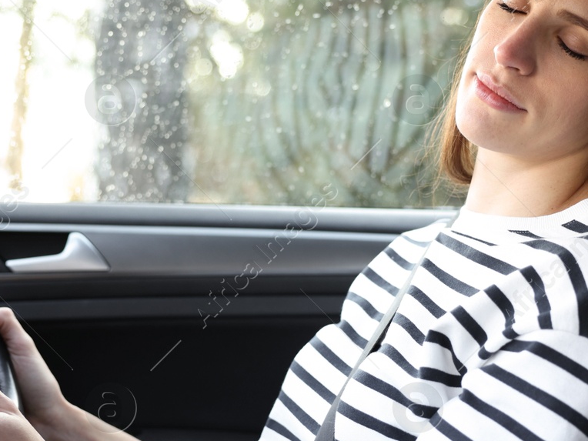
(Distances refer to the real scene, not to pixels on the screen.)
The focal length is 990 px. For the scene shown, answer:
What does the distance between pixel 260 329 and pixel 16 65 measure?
3.29ft

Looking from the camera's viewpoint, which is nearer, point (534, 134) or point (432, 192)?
point (534, 134)

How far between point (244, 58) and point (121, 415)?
3.84ft

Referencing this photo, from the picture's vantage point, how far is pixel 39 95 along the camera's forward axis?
2401mm

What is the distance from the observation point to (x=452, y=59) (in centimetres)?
151

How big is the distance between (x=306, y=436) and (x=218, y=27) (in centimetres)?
171

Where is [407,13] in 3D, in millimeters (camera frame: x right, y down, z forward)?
(289, -528, 2557)

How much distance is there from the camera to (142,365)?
5.90 feet

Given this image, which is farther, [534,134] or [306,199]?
[306,199]

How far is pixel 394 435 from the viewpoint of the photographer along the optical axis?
0.97 metres

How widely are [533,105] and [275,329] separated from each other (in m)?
0.88

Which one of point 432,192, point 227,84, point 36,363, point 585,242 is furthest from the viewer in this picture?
point 227,84

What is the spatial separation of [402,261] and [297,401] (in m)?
0.22

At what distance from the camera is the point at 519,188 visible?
1.11 metres

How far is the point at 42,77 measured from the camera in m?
2.41

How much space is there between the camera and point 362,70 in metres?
2.66

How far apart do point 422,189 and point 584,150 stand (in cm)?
98

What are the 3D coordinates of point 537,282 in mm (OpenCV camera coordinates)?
(226, 57, 923)

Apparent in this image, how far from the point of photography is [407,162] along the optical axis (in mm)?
2312

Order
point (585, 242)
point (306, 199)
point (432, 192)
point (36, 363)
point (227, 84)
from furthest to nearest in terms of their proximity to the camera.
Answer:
point (227, 84) → point (306, 199) → point (432, 192) → point (36, 363) → point (585, 242)

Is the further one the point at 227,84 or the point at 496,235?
the point at 227,84

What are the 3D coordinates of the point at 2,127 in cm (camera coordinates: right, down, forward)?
(-69, -22, 233)

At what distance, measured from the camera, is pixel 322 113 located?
8.72 feet
